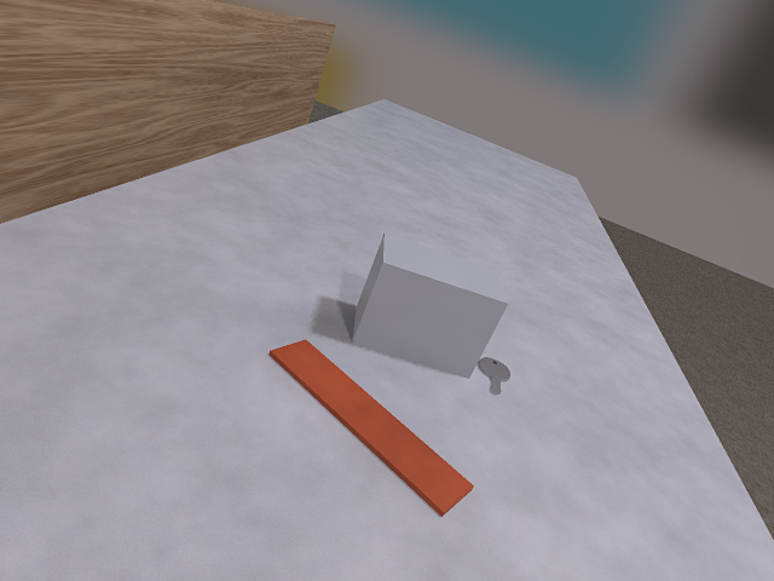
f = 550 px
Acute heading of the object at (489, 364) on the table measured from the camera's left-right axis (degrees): 89
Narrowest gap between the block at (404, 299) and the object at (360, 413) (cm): 3.7
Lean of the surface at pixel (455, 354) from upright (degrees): 0
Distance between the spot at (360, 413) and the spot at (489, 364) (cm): 15.1
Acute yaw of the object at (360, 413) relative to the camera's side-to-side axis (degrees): 40
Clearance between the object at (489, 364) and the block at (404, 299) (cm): 1.2
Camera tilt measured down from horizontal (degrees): 26
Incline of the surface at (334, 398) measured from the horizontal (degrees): 1
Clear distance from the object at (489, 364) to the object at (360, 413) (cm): 10.3
